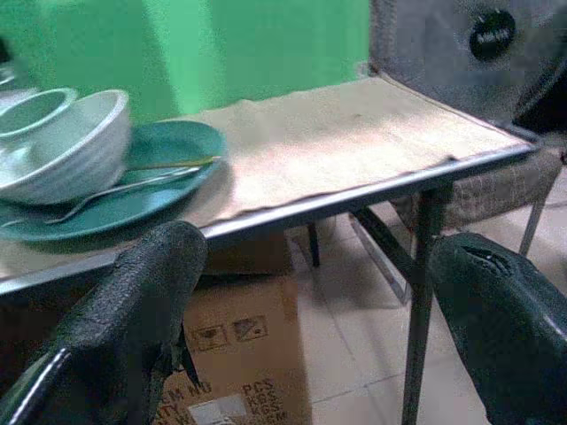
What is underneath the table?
A printed cardboard box is on the floor under the table.
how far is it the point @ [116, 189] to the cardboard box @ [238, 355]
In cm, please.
39.4 cm
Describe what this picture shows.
A gripper's dark fingers frame a table holding white bowls and a green plate with utensils, with a cardboard box below and a green surface behind.
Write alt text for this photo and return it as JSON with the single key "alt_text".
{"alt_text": "Gripper view of bowls and a green plate on a table, with a cardboard box underneath"}
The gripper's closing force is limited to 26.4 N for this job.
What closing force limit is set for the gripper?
26.4 N
